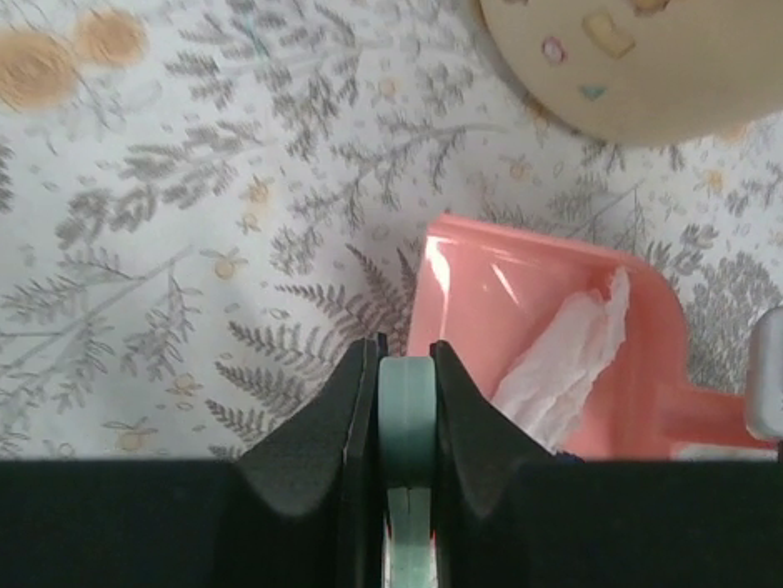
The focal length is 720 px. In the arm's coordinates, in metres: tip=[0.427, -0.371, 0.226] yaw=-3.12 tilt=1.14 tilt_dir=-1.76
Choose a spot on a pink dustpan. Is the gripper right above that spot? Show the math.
Pink dustpan: at (498, 275)
Where the gripper would land: (232, 387)
Error right in the picture: about 0.117 m
Error up in the picture: about 0.054 m
Picture right, in the arm's axes = (cos(yaw), sin(yaw)) = (cos(-3.12), sin(-3.12)) = (-1.000, -0.022)
Picture up, in the arm's axes = (-sin(yaw), cos(yaw)) = (0.022, -1.000)
Move = error right * picture right + error up * picture up = 0.117 * (-1.000, -0.022) + 0.054 * (0.022, -1.000) = (-0.116, -0.057) m
New position = tip + move = (0.427, -0.371) + (-0.116, -0.057) = (0.311, -0.428) m
Length of the move = sqrt((-0.116)^2 + (-0.057)^2) = 0.129 m
Lined up (within 0.02 m)? 0.129 >= 0.02, so no
